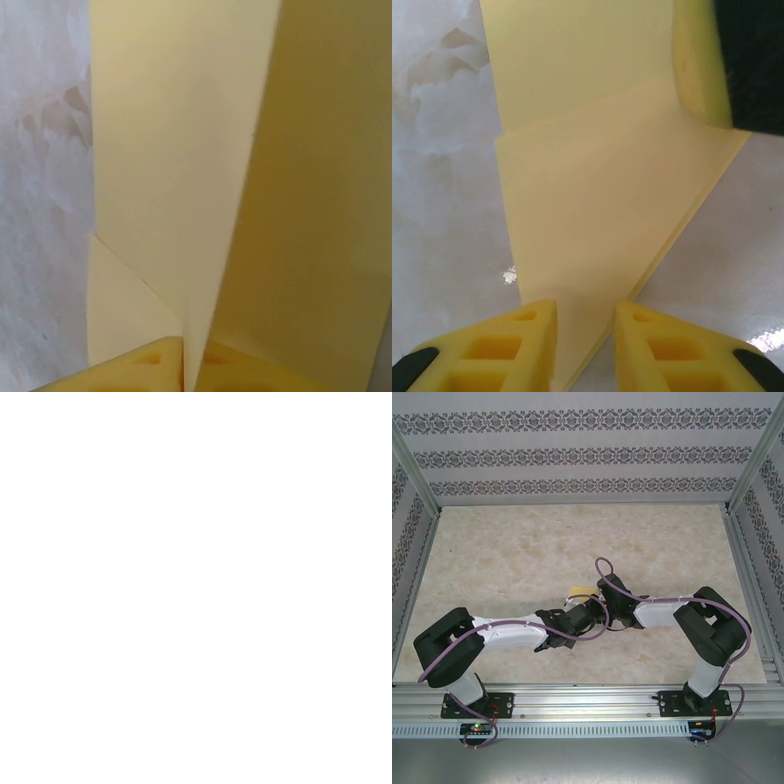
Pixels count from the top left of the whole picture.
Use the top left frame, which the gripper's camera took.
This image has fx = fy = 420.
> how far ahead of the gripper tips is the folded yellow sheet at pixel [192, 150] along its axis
3.0 centimeters
